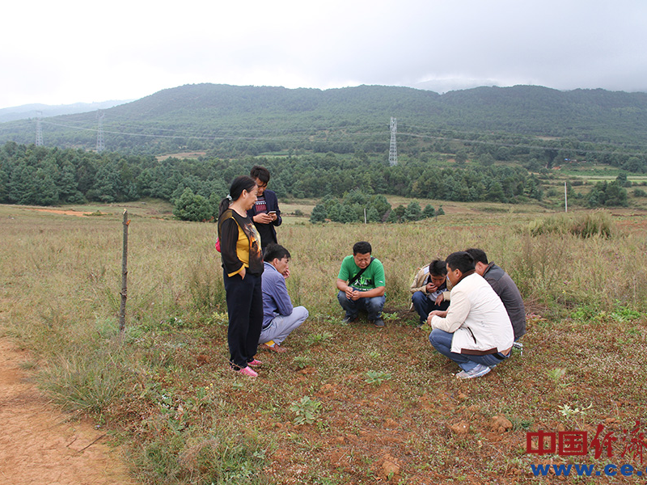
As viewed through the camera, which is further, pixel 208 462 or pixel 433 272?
pixel 433 272

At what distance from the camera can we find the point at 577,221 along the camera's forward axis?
43.7ft

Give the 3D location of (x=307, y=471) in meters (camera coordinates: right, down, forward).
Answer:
(-0.10, 1.46, 2.82)

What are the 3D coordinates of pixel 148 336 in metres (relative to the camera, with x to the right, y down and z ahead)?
(-1.94, 1.04, 4.90)

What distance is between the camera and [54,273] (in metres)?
8.52

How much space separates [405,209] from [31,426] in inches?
1921

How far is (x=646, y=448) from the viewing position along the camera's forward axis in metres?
2.91

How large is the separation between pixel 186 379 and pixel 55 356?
5.09ft

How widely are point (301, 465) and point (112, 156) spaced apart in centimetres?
8527

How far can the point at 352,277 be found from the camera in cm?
588

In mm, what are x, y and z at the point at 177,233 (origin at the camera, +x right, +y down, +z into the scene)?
(-5587, -355, 16963)

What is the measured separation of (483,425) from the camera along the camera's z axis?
10.9 ft

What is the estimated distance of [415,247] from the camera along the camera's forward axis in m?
10.6

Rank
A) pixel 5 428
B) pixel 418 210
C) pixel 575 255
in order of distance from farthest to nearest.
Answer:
pixel 418 210
pixel 575 255
pixel 5 428

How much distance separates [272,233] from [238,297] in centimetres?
189

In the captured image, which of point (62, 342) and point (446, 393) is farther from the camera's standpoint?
point (62, 342)

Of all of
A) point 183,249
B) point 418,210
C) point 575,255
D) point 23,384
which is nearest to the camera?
point 23,384

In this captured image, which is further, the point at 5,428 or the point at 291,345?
the point at 291,345

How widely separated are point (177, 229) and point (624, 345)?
1785 centimetres

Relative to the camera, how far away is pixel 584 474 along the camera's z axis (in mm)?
2691

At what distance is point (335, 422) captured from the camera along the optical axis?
3427 millimetres

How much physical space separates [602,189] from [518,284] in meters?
61.2

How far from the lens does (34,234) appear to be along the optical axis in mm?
15646
